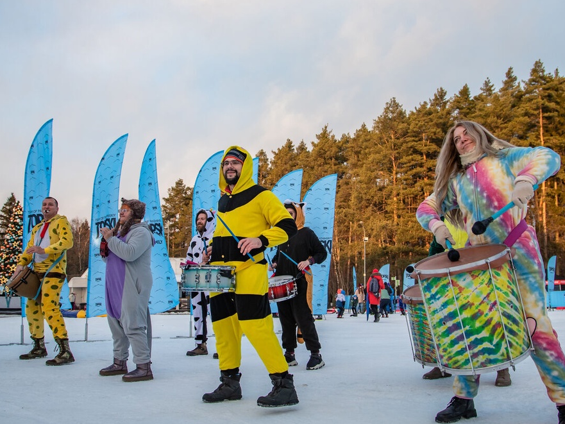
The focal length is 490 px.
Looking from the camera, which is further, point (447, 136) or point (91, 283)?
point (91, 283)

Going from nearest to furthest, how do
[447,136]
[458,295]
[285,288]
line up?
[458,295]
[447,136]
[285,288]

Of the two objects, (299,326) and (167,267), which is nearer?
(299,326)

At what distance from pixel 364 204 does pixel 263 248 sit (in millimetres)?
46480

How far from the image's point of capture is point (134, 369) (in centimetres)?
523

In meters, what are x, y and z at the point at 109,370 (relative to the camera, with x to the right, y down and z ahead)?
(-1.72, 1.58, 4.83)

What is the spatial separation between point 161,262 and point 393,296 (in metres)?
22.4

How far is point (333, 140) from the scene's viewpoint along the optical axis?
5498 cm

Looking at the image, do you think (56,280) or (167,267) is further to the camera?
(167,267)

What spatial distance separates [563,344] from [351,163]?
4608 cm

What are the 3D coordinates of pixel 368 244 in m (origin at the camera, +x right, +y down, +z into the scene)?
(8.34, 3.13, 48.47)

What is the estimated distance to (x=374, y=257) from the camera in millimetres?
46519

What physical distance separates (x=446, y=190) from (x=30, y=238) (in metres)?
5.18

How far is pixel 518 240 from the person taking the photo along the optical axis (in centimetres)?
305

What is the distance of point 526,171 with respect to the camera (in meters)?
2.94

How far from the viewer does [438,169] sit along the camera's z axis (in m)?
3.51

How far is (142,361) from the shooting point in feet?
15.3

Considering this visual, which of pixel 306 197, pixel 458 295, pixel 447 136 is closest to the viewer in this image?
pixel 458 295

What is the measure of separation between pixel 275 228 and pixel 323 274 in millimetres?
8963

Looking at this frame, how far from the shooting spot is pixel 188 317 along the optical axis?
22.0 meters

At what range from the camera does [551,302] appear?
97.6 feet

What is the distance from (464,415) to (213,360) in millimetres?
3671

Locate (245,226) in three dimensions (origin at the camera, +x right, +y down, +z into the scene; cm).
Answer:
(-28, 11, 373)
